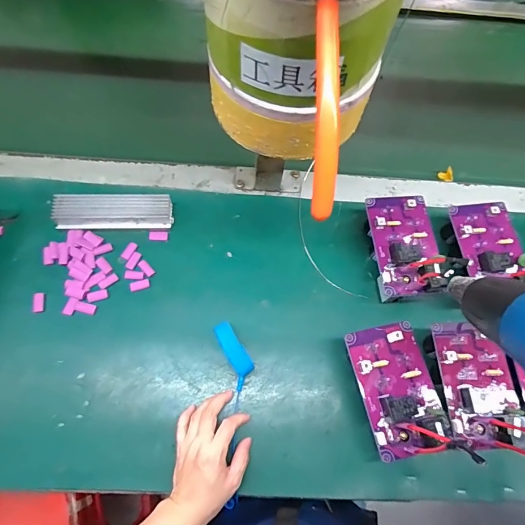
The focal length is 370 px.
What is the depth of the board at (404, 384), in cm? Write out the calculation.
Endpoints: (379, 326), (419, 454)
Actual span ~ 14.9 cm
Span in pixels = sqrt((419 - 379)**2 + (454 - 326)**2) = 134 px
Distance = focal length * actual span / span in pixels = 370 * 14.9 / 134 = 41.1 cm
